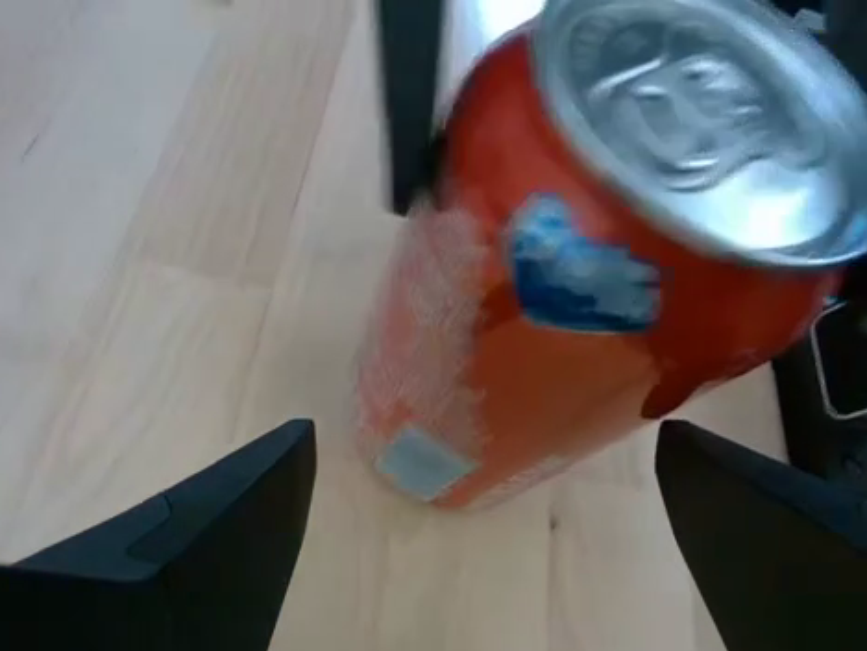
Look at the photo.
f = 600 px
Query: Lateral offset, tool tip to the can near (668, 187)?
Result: Right: 1.9 centimetres
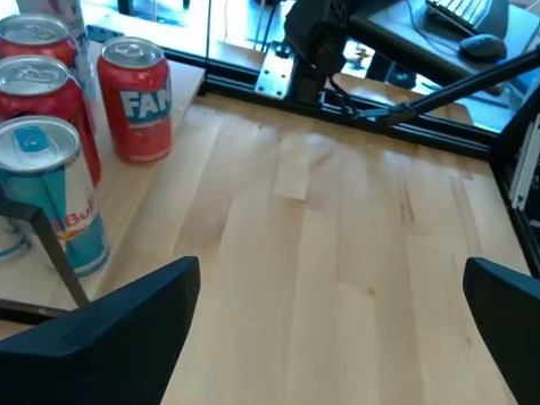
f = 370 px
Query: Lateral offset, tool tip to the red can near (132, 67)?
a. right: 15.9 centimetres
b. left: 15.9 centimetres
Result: b
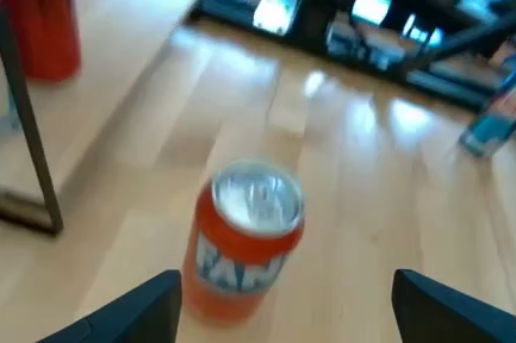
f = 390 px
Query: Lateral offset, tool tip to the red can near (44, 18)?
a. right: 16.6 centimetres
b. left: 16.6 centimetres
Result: b
